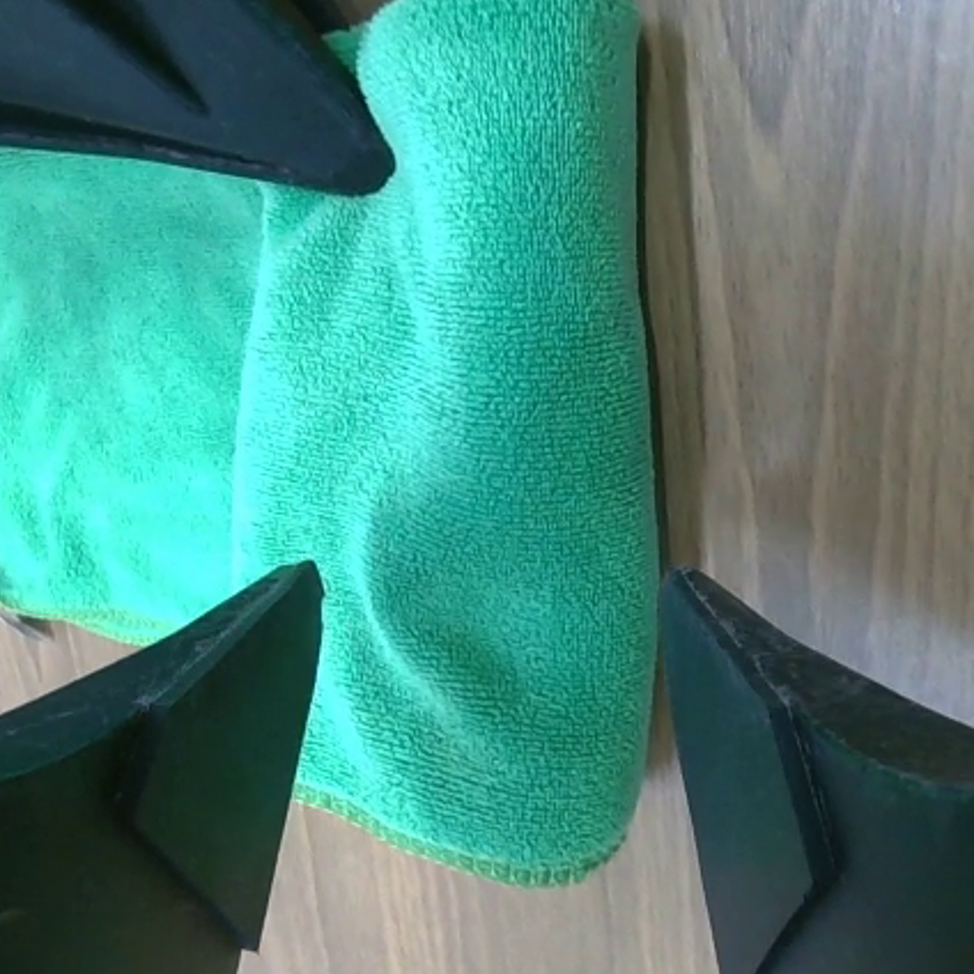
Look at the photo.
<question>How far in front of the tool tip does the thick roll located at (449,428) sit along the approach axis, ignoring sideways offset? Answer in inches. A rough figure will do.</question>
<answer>about 1 in</answer>
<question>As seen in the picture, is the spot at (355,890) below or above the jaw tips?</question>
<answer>below</answer>
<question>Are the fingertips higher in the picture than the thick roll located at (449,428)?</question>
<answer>no</answer>
